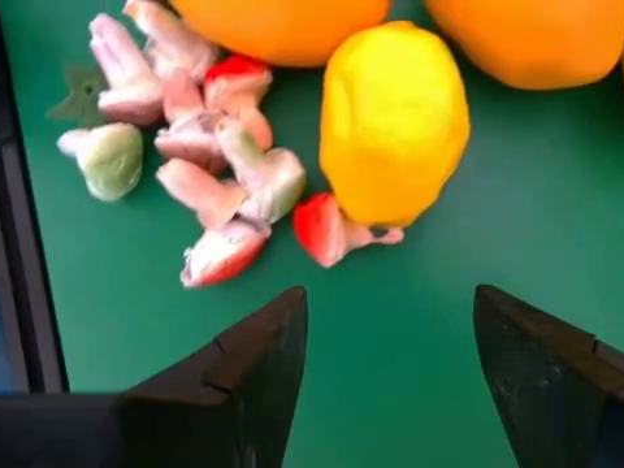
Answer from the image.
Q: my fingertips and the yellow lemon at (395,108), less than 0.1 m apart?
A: yes
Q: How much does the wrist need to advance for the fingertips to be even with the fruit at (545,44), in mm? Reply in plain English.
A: In the pointing direction, the distance still to close between the jaws and the fruit at (545,44) is 57 mm.
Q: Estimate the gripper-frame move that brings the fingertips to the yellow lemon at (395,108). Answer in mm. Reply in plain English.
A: The fingertips will meet the yellow lemon at (395,108) after a gripper-frame move of 2 mm to the right, 46 mm up and 38 mm forward.
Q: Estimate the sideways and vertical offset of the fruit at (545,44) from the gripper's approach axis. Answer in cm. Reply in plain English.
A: The alignment correction needed for the fruit at (545,44) in the end effector's frame is 5.3 cm to the right and 6.5 cm up.
